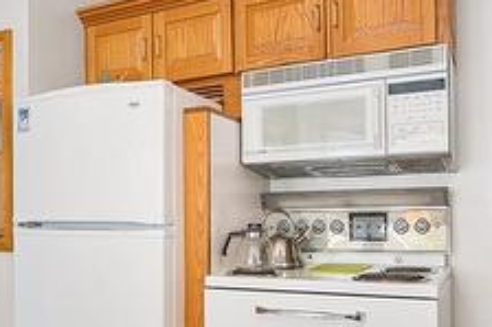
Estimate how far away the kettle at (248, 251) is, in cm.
222.5
